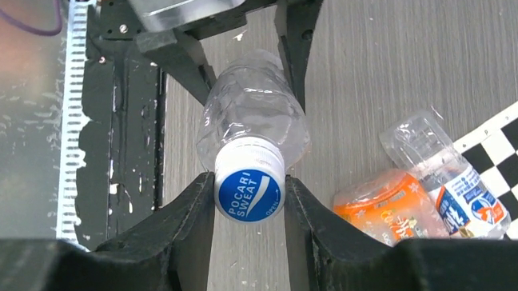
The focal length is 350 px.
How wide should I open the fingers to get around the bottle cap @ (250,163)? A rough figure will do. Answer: roughly 3cm
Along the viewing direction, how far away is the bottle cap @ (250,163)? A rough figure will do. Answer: roughly 13cm
